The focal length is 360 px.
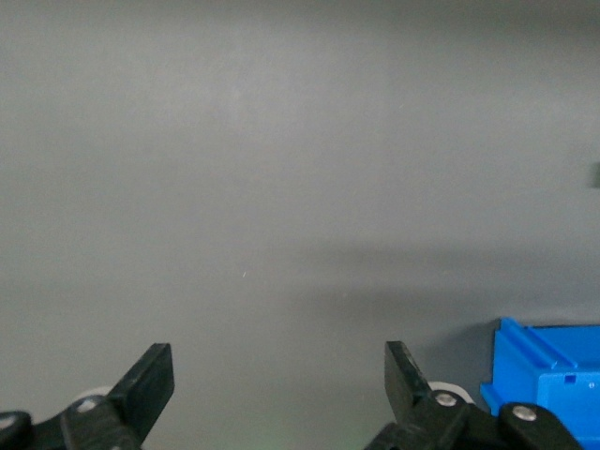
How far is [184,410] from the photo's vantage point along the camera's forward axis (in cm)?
60.8

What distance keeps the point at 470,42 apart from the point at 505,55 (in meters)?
0.053

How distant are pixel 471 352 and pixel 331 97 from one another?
450 millimetres

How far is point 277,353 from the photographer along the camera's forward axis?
58.4 cm

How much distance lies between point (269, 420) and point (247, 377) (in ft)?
0.285

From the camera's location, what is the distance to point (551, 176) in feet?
1.720

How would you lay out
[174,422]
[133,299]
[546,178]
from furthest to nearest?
[174,422] > [133,299] > [546,178]

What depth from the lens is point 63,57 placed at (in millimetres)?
510

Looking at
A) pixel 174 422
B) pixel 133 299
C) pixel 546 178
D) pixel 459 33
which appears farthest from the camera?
pixel 174 422

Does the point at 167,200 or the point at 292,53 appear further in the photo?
the point at 167,200

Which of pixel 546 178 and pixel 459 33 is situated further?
pixel 546 178

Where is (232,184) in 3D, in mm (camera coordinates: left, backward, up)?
(103, -538, 66)

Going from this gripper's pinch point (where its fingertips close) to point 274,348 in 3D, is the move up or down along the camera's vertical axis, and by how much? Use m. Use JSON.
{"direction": "down", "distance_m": 0.129}

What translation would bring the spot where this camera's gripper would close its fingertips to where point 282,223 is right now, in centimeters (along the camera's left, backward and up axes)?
(2.0, -38.2, 7.0)

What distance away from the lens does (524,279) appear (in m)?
0.552

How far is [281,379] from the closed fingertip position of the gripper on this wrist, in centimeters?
46.7

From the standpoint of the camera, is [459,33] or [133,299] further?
[133,299]

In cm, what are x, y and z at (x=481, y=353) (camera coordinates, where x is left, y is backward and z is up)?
(-28.5, -57.5, -19.9)

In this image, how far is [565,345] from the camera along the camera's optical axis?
1.696ft

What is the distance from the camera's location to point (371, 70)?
19.82 inches

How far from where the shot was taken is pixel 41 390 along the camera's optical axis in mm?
607

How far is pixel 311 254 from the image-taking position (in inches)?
21.78

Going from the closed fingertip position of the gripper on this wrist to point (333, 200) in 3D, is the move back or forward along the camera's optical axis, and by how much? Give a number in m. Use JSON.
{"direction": "forward", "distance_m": 0.373}

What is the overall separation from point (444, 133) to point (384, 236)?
0.559 ft

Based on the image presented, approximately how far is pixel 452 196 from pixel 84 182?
1.798ft

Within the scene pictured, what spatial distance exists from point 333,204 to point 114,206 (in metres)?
0.331

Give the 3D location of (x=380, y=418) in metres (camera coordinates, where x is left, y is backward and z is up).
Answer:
(-0.129, -0.601, -0.316)
